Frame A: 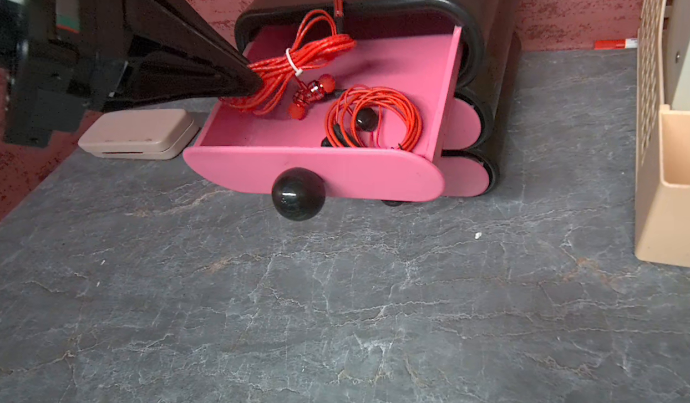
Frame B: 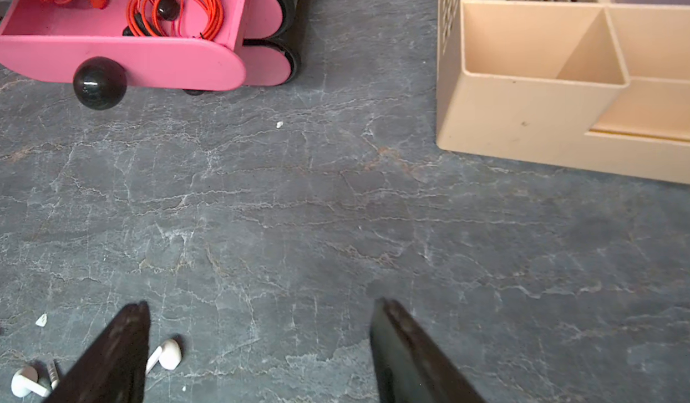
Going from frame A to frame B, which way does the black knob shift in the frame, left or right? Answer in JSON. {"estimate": "left"}
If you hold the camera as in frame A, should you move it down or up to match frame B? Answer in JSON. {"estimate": "down"}
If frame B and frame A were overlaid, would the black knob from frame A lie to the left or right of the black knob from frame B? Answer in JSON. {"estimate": "right"}
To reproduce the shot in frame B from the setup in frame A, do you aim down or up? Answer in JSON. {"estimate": "down"}
